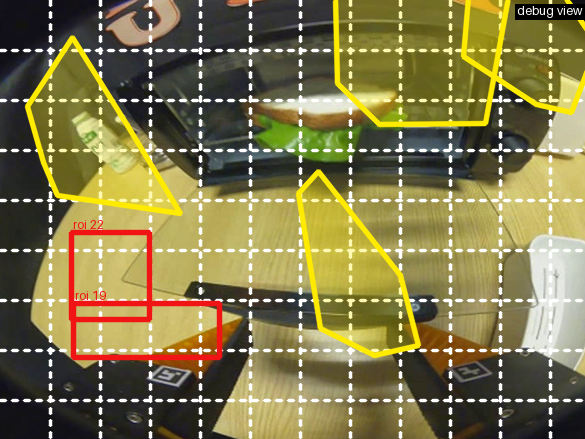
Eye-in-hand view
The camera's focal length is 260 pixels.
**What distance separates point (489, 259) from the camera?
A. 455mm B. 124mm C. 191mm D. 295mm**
C

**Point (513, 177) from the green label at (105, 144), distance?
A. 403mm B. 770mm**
B

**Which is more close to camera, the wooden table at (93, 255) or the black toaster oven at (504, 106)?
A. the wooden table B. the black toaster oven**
B

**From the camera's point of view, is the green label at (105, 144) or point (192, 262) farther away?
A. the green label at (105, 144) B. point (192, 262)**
A

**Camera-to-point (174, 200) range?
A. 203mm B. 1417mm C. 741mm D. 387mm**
D

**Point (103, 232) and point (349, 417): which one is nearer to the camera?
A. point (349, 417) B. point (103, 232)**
A

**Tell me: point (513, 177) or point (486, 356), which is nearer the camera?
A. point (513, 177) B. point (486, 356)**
B

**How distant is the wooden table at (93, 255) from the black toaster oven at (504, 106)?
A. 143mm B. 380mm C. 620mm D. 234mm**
C

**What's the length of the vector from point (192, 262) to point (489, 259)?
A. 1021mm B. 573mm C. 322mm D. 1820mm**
C

